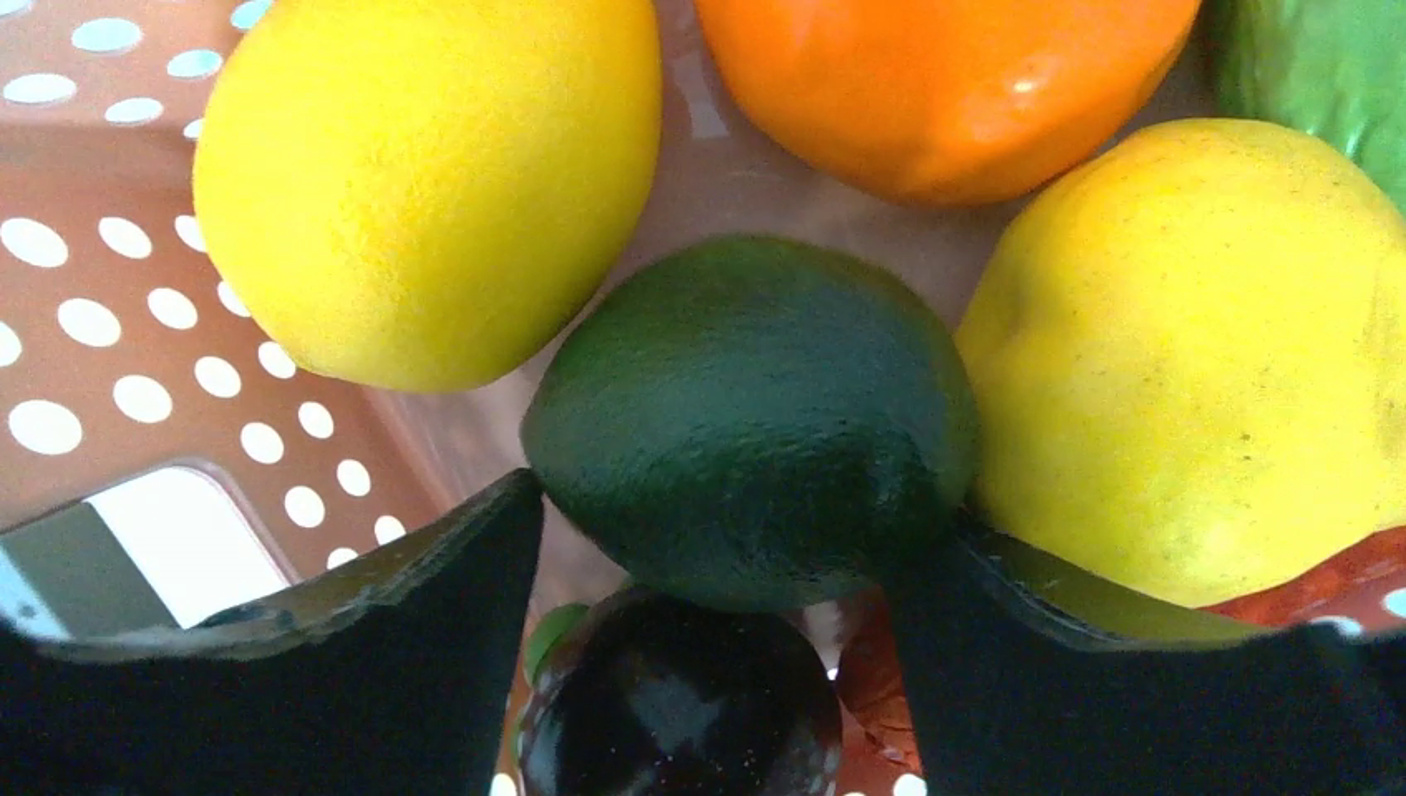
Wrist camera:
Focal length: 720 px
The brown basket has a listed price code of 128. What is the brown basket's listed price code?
The brown basket's listed price code is 128.

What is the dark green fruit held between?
The two black gripper fingers

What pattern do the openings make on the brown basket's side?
Rows of oval holes

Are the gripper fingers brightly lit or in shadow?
The gripper fingers are mostly in deep shadow and look nearly black.

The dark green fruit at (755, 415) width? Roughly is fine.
Approximately 56 millimetres

